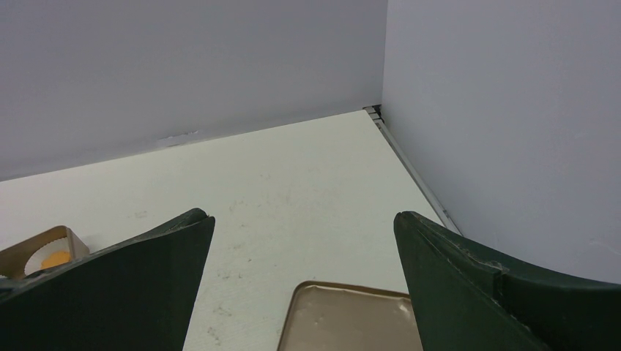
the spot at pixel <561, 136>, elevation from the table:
193 millimeters
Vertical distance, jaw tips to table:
302 millimeters
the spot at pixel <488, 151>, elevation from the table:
112 millimeters
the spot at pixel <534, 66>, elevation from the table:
245 millimeters
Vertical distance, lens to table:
414 millimeters
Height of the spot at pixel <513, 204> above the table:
74 millimeters
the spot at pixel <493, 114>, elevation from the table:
164 millimeters
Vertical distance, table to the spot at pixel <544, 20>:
290 millimeters
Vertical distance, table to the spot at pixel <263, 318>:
0 millimeters
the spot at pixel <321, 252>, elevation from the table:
0 millimeters
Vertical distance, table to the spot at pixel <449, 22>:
246 millimeters
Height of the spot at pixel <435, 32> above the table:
222 millimeters
